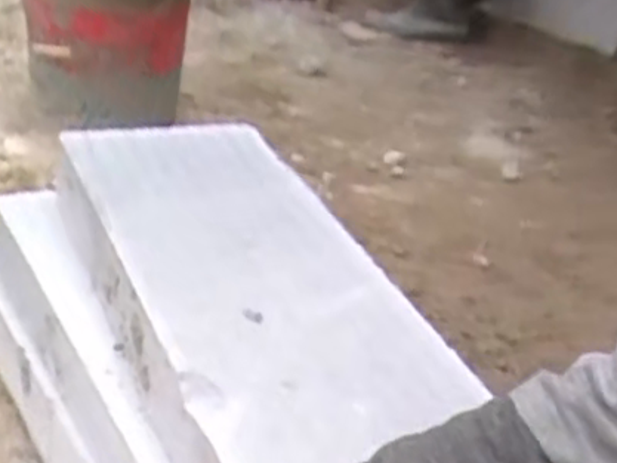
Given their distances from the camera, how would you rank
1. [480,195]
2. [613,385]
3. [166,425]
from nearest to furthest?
[613,385]
[166,425]
[480,195]

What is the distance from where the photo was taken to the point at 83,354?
2.258 feet

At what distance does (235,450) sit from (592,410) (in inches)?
10.46

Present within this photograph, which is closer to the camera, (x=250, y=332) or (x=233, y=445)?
(x=233, y=445)

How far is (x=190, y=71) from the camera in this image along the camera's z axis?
204.6cm

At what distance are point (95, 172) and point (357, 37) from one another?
1.741m

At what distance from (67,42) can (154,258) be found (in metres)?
0.937

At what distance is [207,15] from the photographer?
2499 millimetres

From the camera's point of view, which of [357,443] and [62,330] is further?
[62,330]

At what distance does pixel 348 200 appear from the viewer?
4.787 feet

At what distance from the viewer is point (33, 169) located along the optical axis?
1454 millimetres

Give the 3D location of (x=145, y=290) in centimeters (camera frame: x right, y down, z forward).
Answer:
(-11.6, 4.2, 63.7)

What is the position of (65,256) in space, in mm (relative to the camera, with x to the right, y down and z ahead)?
(-213, 22, 780)

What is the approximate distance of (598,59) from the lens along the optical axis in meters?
2.367

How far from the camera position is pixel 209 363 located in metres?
0.579

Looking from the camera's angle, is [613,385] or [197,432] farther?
[197,432]

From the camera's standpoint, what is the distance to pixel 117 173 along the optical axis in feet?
2.565

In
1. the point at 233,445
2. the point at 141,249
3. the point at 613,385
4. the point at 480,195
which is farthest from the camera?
the point at 480,195

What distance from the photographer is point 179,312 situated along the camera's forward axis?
616mm

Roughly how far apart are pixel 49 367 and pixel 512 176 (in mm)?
1146

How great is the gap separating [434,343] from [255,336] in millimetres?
128

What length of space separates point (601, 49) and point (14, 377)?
198.3cm

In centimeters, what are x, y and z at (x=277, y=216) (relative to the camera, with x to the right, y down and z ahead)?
(-2.6, -1.2, 74.5)
